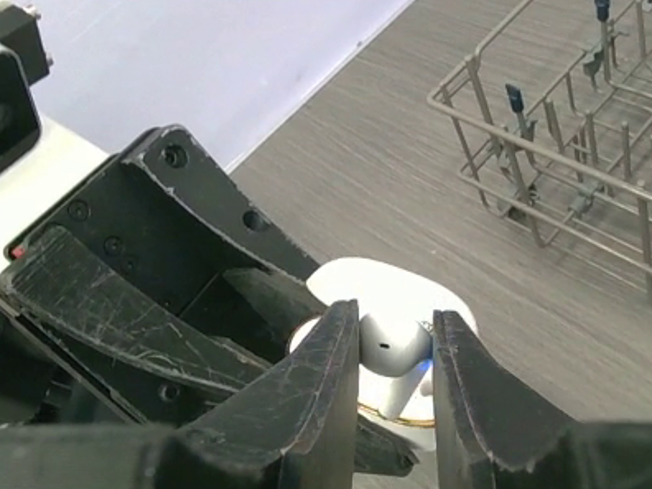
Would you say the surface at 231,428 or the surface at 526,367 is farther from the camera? surface at 526,367
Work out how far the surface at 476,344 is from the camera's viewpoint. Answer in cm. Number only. 11.6
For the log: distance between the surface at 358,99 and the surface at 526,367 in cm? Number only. 35.9
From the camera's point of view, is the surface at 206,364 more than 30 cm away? No
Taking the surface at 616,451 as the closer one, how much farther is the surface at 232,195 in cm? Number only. 18.7
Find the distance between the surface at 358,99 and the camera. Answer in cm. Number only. 68.2
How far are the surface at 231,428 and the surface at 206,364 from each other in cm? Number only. 11.0
